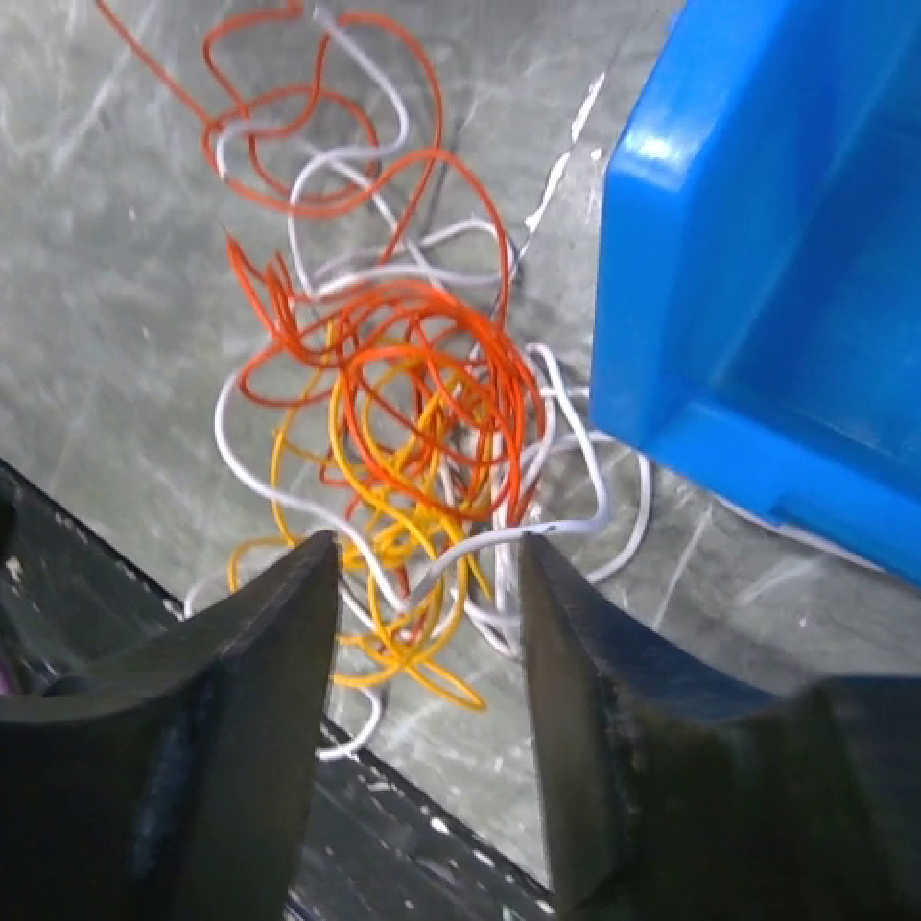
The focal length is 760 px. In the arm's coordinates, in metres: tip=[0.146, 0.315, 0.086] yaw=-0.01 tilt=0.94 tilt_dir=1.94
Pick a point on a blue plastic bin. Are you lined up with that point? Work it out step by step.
Blue plastic bin: at (827, 321)
Where the gripper would land, going straight down: (556, 517)
Error right in the image ~ 0.069 m
Error up in the image ~ 0.051 m
Image right, in the arm's axes = (cos(yaw), sin(yaw)) = (cos(-0.01), sin(-0.01)) = (1.000, -0.010)
Image up, in the arm's axes = (-sin(yaw), cos(yaw)) = (0.010, 1.000)
Move = error right * image right + error up * image up = 0.069 * (1.000, -0.010) + 0.051 * (0.010, 1.000) = (0.070, 0.050) m
Target = tip + move = (0.146, 0.315) + (0.070, 0.050) = (0.216, 0.365) m
Length of the move = sqrt(0.070**2 + 0.050**2) = 0.086 m
Lined up (within 0.02 m)? 0.086 >= 0.02, so no
